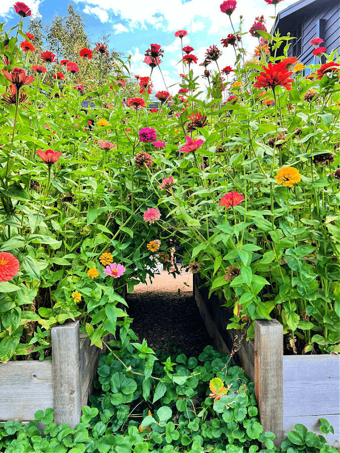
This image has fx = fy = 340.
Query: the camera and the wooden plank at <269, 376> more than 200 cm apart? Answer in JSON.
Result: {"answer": false}
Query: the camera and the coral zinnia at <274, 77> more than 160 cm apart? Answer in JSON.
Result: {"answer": false}
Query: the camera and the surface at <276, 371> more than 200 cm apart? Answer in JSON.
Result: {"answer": false}
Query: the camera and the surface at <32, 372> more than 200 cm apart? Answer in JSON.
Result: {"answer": false}
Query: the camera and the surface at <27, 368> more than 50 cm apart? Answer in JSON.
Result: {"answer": true}
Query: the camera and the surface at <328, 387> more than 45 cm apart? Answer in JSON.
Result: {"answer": true}
